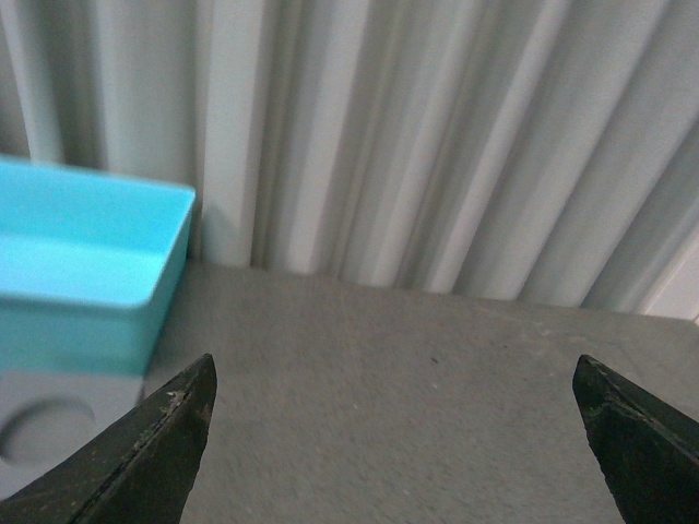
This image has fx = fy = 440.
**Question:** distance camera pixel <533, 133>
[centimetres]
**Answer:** 59.9 cm from the camera.

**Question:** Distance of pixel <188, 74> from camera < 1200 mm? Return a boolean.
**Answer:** true

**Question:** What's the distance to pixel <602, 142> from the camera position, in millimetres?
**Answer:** 599 mm or so.

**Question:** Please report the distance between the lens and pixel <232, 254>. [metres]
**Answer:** I'd say 0.603 m.

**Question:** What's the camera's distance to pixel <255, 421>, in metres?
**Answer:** Approximately 0.396 m.

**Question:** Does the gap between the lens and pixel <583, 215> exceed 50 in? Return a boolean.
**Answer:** false

